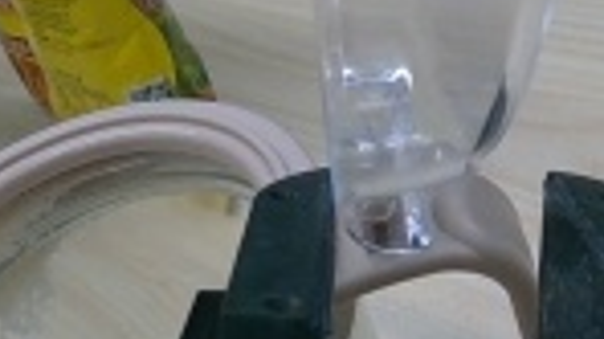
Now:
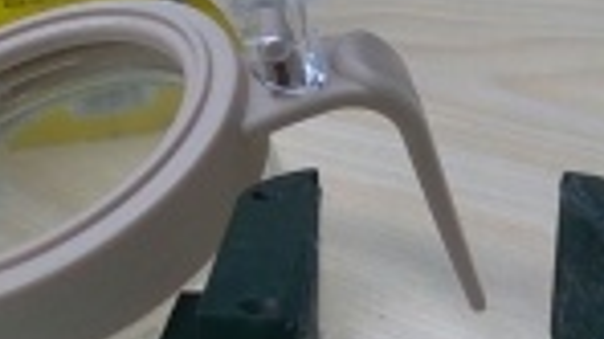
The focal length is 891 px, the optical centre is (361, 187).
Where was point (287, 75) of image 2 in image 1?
[387, 235]
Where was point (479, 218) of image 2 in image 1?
hidden
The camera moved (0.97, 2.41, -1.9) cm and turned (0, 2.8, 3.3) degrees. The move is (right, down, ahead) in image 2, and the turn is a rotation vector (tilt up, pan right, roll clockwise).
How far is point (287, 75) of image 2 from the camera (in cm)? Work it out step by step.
In image 1: (387, 235)
Lens distortion: small
Corrected for the turn = (387, 235) rotated by (0, -2.8, -3.3) degrees = (346, 235)
Shift in y = 235 - 75 = 160 px
Pixels from centre = 235 - 187 = 48 px
Depth = (focal length · move down - pixels from centre · move ahead) / shift = (891 · 2.41 - 48 · (-1.9)) / 160 = (2147.31 - (-91.2)) / 160 = 2238.51 / 160 = 14.0 cm
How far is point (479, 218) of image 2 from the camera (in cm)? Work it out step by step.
In image 1: hidden, so can't triangulate
Depth ≈ 23.7 cm
